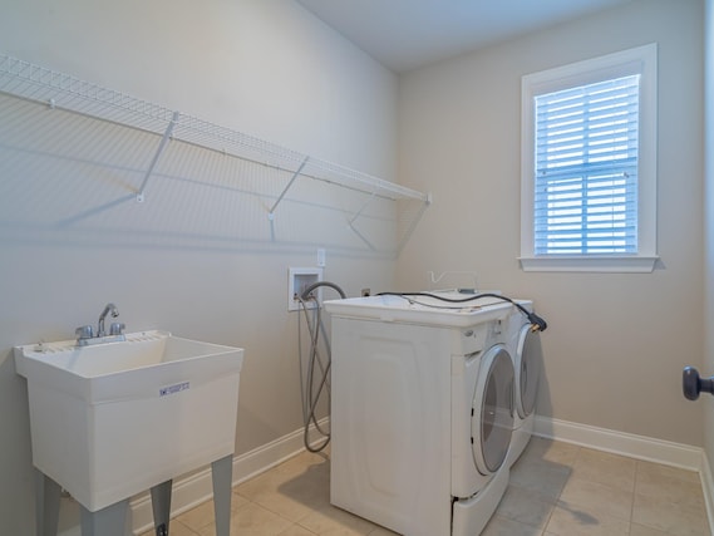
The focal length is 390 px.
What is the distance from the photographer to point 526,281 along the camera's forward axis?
2632mm

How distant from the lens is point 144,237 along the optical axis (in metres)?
1.64

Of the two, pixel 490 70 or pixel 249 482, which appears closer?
pixel 249 482

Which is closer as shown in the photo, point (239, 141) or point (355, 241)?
point (239, 141)

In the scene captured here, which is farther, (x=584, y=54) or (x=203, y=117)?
(x=584, y=54)

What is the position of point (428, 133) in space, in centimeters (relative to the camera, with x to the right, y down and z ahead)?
(57, -107, 307)

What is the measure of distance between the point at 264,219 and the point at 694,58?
252 centimetres

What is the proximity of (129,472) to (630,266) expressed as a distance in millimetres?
2630

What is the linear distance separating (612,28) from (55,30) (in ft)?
9.34

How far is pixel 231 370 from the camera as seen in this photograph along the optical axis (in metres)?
1.35

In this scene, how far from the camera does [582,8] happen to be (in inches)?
91.6

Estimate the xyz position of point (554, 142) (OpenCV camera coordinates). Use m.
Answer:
(1.31, -0.83, 2.56)

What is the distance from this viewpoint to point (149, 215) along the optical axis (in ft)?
5.44

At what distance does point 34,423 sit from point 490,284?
99.8 inches

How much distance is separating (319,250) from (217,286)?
75 cm

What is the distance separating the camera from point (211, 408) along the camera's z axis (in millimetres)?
1291

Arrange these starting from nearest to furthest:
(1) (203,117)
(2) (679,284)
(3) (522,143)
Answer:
(1) (203,117)
(2) (679,284)
(3) (522,143)

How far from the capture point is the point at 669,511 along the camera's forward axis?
5.77 feet

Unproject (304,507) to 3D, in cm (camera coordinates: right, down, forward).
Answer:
(-24, 111, 180)

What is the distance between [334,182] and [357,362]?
1.35m

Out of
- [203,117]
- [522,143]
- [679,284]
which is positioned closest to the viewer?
[203,117]

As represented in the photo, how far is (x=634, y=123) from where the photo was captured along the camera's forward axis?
2292mm

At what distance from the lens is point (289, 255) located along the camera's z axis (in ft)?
7.47
